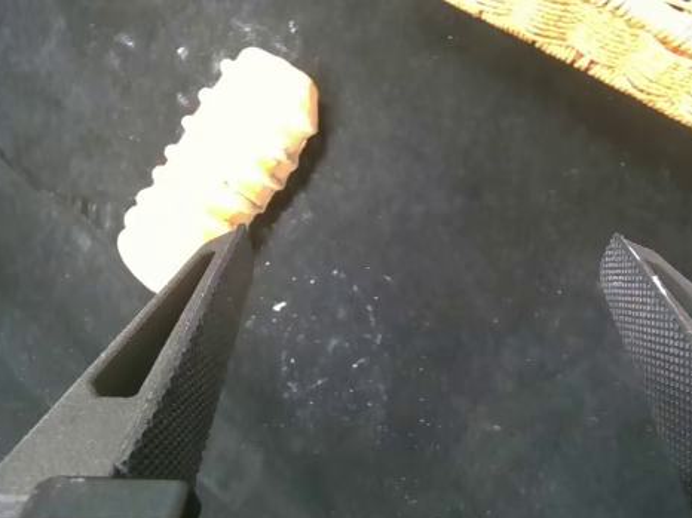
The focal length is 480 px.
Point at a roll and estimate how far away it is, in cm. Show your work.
Location: (223, 165)
Edges: (148, 287), (288, 64)
Span in the image = sqrt((288 - 148)**2 + (287 - 64)**2) = 263 px
Real span ~ 15.1 cm
Distance = focal length * real span / span in the image = 480 * 15.1 / 263 = 27.6 cm
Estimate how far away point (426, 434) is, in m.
0.258
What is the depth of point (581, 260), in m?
0.240
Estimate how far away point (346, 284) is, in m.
0.272
